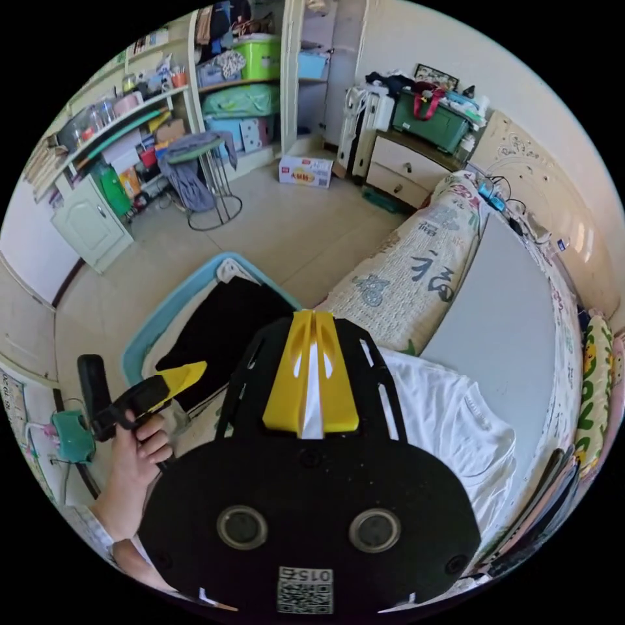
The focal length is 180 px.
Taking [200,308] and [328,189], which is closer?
[200,308]

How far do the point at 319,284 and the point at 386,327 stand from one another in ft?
3.032

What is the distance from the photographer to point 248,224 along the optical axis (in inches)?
57.85

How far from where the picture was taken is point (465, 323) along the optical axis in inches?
15.22

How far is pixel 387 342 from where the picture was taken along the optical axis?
1.250ft

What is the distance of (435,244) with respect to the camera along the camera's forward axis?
533 millimetres

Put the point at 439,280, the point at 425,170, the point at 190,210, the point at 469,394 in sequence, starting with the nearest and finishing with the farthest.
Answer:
the point at 469,394 → the point at 439,280 → the point at 425,170 → the point at 190,210

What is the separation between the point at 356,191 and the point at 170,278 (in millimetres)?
2047

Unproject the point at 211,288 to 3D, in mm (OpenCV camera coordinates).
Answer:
(-488, -150, 800)

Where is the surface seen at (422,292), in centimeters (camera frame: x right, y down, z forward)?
(29.0, -7.2, 44.3)

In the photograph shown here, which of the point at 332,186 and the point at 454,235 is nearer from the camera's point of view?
the point at 454,235

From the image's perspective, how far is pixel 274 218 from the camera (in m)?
1.508

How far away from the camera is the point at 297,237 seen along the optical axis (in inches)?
56.16

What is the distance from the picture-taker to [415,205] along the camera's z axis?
4.615 feet

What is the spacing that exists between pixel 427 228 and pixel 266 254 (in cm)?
111.9

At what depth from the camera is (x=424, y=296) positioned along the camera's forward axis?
1.432 ft

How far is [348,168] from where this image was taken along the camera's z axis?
1.711 m

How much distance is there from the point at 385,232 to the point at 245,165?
6.238 ft

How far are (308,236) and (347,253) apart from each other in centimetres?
35.4

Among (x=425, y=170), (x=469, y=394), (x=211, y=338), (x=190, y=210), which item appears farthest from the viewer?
(x=190, y=210)

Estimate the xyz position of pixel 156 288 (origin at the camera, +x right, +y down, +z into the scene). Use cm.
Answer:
(-130.3, -25.9, 118.8)

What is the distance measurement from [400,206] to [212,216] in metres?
1.874
